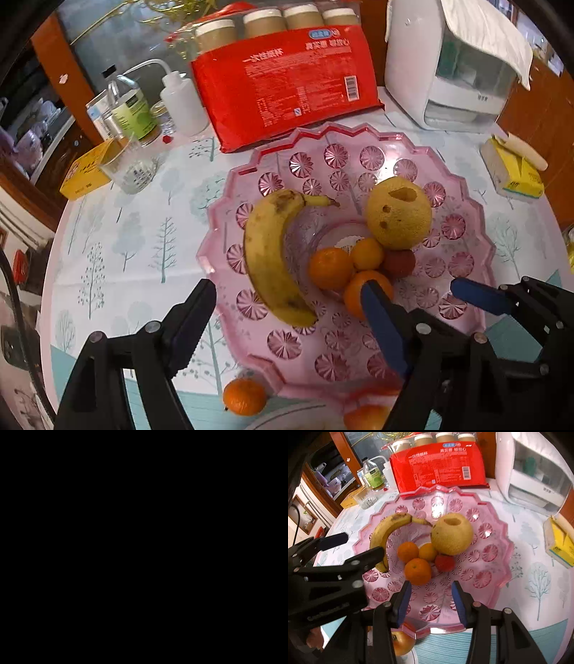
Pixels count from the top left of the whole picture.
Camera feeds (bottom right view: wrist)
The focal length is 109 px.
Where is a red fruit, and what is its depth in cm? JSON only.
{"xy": [444, 563], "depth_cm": 17.1}
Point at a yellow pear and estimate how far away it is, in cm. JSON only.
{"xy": [451, 534], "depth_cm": 14.5}
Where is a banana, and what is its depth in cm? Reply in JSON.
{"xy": [385, 532], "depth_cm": 18.9}
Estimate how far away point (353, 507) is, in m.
0.424
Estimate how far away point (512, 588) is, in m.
0.154
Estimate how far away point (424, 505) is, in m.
0.232
